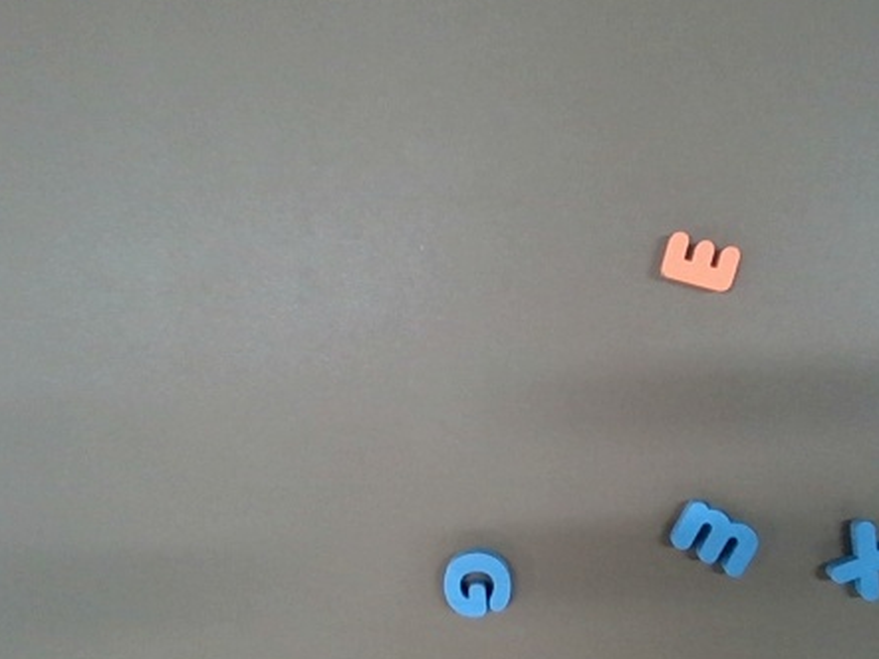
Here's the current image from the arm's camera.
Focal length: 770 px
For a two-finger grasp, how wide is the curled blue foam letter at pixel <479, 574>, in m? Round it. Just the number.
0.03
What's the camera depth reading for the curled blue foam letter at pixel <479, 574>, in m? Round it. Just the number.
0.37
